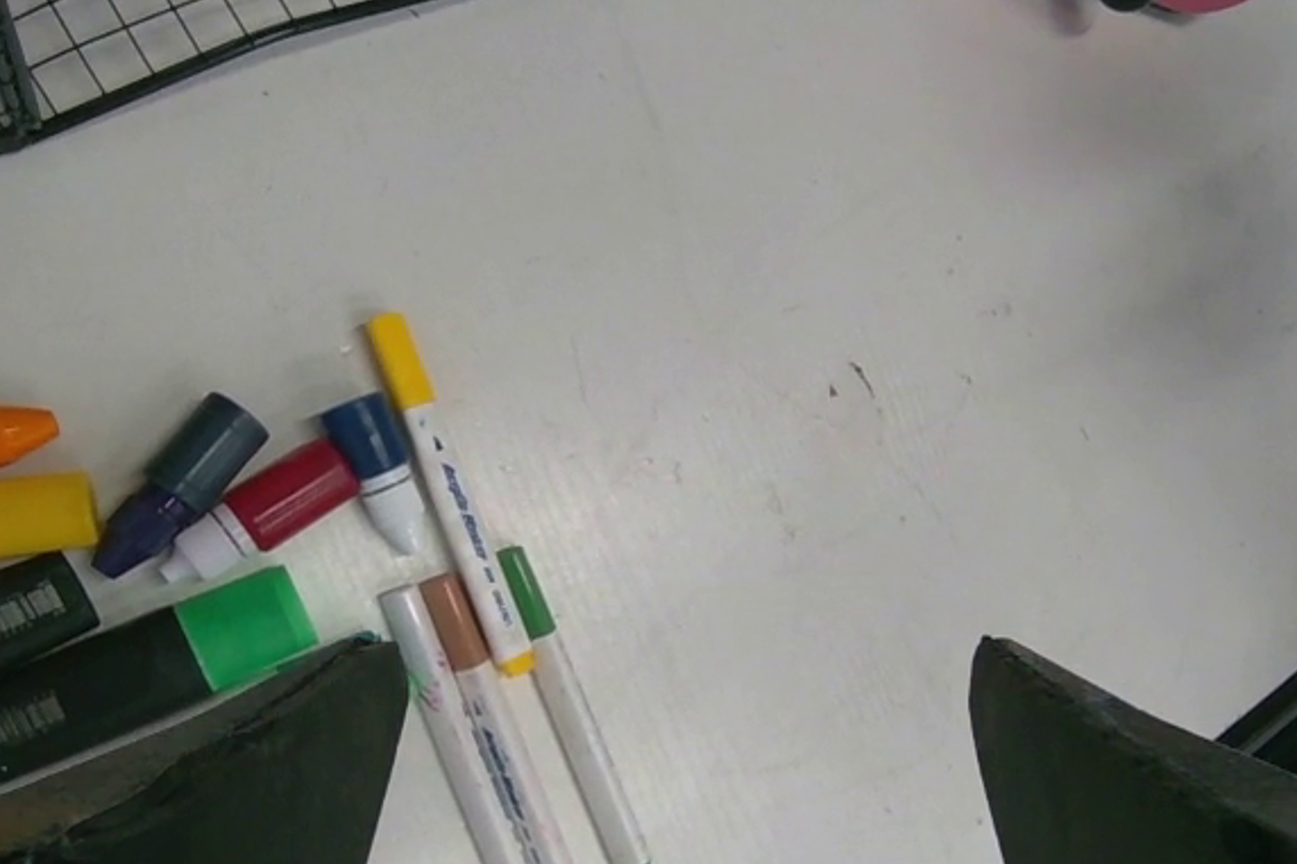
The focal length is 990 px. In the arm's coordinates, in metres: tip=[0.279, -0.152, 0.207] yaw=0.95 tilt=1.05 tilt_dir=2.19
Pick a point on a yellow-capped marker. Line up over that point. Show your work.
Yellow-capped marker: pixel (14, 518)
Where the gripper would land: (395, 638)
Offset right in the picture ≈ -0.102 m
Offset up in the picture ≈ 0.031 m
Picture right, in the arm's axes = (cos(yaw), sin(yaw)) = (cos(0.95), sin(0.95)) = (0.582, 0.813)
Picture up, in the arm's axes = (-sin(yaw), cos(yaw)) = (-0.813, 0.582)
Move = offset right × picture right + offset up × picture up = -0.102 × (0.582, 0.813) + 0.031 × (-0.813, 0.582) = (-0.085, -0.065) m
Goal = tip + move = (0.279, -0.152) + (-0.085, -0.065) = (0.194, -0.217) m
Length of the move = √((-0.085)² + (-0.065)²) = 0.107 m
Lined up before moving (within 0.02 m)? 0.107 ≥ 0.02, so no
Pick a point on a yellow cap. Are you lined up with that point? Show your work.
Yellow cap: pixel (393, 348)
Where the gripper would land: (395, 638)
Offset right in the picture ≈ -0.006 m
Offset up in the picture ≈ 0.091 m
Picture right, in the arm's axes = (cos(yaw), sin(yaw)) = (cos(0.95), sin(0.95)) = (0.582, 0.813)
Picture up, in the arm's axes = (-sin(yaw), cos(yaw)) = (-0.813, 0.582)
Move = offset right × picture right + offset up × picture up = -0.006 × (0.582, 0.813) + 0.091 × (-0.813, 0.582) = (-0.077, 0.048) m
Goal = tip + move = (0.279, -0.152) + (-0.077, 0.048) = (0.202, -0.104) m
Length of the move = √((-0.077)² + 0.048²) = 0.091 m
Lined up (within 0.02 m)? 0.091 ≥ 0.02, so no
